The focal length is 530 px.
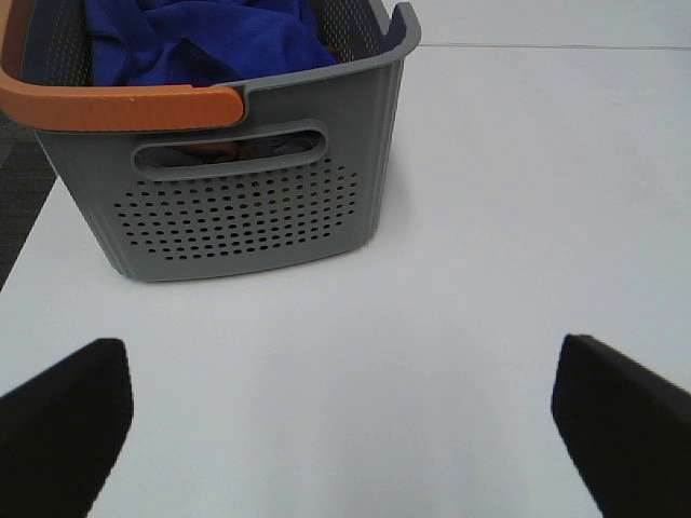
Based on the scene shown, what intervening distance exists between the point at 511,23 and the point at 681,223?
38.0cm

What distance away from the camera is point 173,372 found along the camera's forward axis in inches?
15.24

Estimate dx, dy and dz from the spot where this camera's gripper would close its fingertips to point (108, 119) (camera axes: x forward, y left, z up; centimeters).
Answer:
(17.1, 12.7, 9.5)

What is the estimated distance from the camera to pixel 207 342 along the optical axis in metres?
0.40

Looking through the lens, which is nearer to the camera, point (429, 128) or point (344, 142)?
point (344, 142)

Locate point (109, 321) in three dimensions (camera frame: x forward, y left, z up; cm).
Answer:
(41.5, 18.1, -6.6)

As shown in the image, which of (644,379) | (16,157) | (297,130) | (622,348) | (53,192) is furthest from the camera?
(16,157)

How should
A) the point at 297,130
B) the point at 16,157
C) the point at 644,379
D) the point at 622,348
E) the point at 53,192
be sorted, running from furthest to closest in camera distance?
the point at 16,157 → the point at 53,192 → the point at 622,348 → the point at 297,130 → the point at 644,379

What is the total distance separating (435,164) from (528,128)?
0.405 ft

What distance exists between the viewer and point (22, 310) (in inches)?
16.52

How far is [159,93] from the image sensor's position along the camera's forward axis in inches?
11.25

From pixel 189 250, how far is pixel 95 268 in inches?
4.01

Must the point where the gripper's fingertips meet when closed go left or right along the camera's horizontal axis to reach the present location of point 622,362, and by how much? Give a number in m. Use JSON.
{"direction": "right", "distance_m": 0.054}

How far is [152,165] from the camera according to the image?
0.34 meters

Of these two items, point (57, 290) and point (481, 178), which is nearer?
point (57, 290)

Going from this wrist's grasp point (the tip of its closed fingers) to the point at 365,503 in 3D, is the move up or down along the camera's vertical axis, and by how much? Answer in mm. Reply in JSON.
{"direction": "down", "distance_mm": 134}

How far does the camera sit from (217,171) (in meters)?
0.34

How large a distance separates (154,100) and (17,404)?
228 mm

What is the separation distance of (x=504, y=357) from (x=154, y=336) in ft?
0.87

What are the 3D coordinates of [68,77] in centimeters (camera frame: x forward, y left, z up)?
(44.0, 22.5, 12.9)

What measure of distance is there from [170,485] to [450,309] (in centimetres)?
23.6

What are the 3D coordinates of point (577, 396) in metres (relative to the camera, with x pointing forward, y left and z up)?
(0.112, -0.049, -0.034)

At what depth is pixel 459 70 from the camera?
0.66m

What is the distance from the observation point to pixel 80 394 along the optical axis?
98 millimetres

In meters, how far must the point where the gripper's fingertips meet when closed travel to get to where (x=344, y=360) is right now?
0.28

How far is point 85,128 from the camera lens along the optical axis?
295mm

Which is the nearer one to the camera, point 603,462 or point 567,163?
point 603,462
